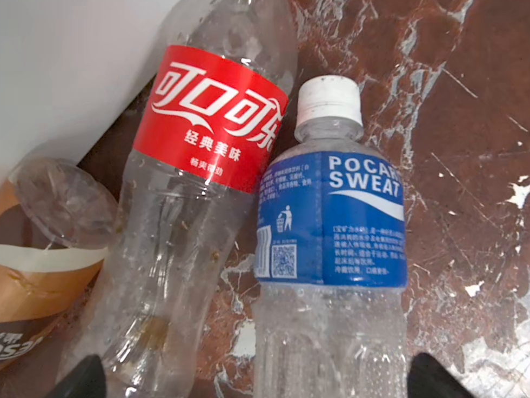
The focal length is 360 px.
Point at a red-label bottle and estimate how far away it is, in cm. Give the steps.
Location: (207, 115)
Endpoints: (149, 95), (274, 140)
Span in pixels = sqrt((274 - 149)^2 + (140 - 95)^2) = 133 px
Actual span ≈ 5.7 cm
Distance = focal length * actual span / span in pixels = 360 * 5.7 / 133 = 15.4 cm
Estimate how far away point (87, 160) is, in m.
0.217
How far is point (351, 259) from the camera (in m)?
0.130
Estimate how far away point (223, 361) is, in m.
0.198
